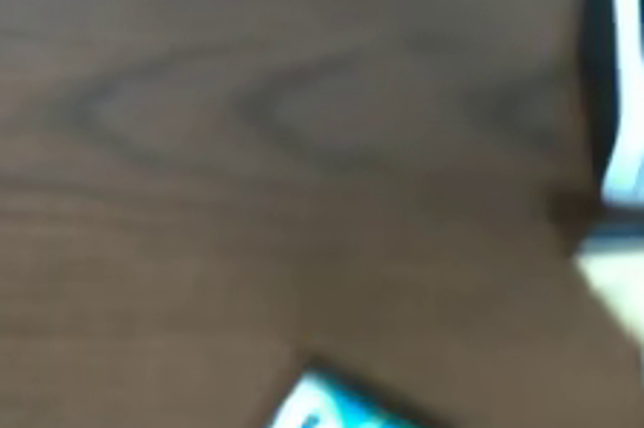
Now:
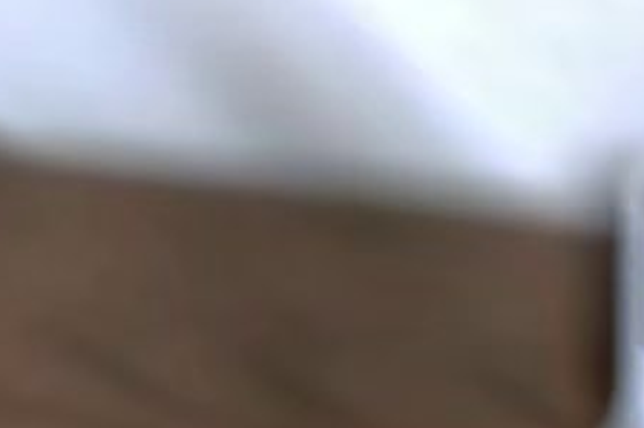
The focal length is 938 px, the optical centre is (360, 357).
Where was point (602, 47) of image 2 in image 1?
out of view
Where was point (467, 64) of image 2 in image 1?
out of view
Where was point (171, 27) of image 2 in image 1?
out of view
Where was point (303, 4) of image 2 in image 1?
out of view
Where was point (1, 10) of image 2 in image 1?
out of view
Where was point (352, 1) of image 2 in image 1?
out of view
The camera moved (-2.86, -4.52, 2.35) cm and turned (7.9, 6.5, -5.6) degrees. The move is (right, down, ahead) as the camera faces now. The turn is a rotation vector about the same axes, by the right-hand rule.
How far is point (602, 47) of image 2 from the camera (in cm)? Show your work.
Same point in image 1: out of view, so can't triangulate
Estimated depth ≈ 37.1 cm
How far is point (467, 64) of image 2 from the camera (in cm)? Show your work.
Same point in image 1: out of view, so can't triangulate
Estimated depth ≈ 38.1 cm
